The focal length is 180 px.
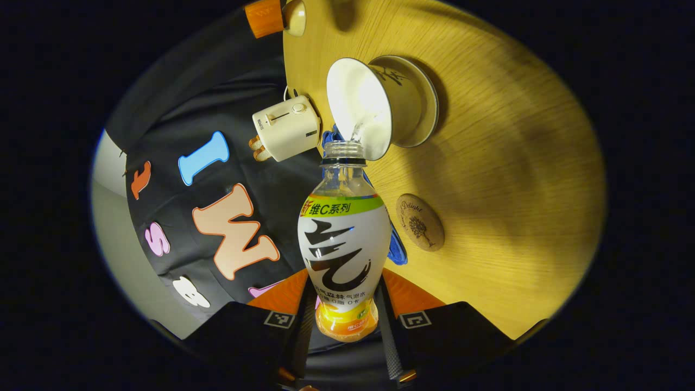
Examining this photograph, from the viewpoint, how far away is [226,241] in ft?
1.889

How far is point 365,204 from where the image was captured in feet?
0.292

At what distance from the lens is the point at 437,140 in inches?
4.65

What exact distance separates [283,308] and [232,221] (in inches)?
26.68

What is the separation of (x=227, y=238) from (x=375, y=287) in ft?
2.324

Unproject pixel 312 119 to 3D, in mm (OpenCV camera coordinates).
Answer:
(-84, -220, 378)

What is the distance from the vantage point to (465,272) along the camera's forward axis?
0.519 feet

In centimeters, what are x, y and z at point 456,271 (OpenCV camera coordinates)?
(14.2, 10.6, 17.3)

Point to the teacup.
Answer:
(374, 106)

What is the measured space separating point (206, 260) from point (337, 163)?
0.855m

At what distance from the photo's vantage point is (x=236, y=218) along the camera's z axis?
59.8 cm

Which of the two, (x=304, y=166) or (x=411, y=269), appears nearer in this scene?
(x=411, y=269)

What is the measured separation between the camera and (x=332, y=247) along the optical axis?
0.271ft

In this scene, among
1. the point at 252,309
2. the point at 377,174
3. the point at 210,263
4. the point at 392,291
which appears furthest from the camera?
the point at 210,263

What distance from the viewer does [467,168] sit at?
0.342 ft

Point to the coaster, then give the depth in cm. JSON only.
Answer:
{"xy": [419, 222], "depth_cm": 19.1}

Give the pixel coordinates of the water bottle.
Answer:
(343,244)

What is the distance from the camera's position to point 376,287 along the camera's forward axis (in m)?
0.105

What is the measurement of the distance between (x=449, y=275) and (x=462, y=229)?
0.364 ft
